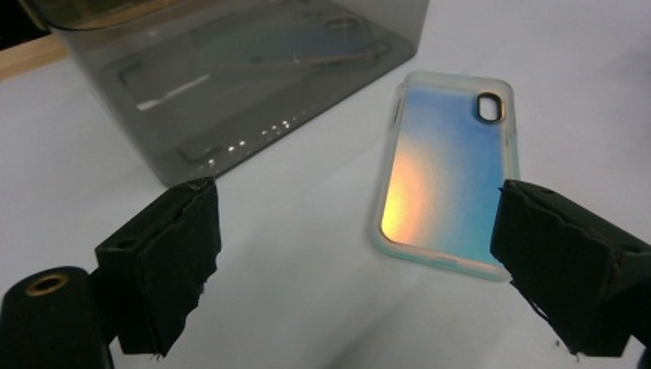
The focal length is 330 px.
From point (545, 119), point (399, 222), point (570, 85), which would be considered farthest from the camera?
point (570, 85)

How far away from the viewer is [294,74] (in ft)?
0.844

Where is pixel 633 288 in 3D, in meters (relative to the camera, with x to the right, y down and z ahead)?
(0.056, 0.019, 0.061)

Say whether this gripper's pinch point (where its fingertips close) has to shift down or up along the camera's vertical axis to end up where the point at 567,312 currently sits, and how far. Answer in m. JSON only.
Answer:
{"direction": "down", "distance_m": 0.019}

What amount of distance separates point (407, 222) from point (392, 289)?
39 mm

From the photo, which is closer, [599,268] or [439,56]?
[599,268]

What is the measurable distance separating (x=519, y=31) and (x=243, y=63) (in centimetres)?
24.3

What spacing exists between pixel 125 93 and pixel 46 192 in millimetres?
92

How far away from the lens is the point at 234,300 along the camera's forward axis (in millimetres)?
157

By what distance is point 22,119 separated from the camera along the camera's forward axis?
0.235 m

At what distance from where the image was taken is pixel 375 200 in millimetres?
190

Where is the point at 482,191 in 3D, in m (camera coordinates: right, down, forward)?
(0.091, 0.004, 0.192)

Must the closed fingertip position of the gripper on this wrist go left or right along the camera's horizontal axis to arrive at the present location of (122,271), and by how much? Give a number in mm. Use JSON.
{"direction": "left", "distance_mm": 47}

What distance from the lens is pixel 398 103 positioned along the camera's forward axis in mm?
238

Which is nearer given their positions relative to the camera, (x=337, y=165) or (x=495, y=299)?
(x=495, y=299)

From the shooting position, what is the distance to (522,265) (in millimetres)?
82

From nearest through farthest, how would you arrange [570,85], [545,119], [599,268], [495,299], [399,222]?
[599,268]
[495,299]
[399,222]
[545,119]
[570,85]

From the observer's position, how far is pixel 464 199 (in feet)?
0.620

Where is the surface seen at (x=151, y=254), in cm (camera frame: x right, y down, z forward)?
(-3.4, 1.3, 6.4)

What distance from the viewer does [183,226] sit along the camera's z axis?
76 mm

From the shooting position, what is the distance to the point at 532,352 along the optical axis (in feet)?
0.465

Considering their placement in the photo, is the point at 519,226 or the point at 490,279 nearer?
the point at 519,226

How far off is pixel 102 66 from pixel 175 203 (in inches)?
10.24

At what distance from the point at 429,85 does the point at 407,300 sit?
16.4 cm

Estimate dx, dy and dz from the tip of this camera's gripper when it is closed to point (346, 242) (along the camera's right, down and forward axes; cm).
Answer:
(0.1, 2.2, 6.1)

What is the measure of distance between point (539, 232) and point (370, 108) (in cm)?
17.3

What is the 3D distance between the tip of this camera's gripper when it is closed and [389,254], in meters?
0.067
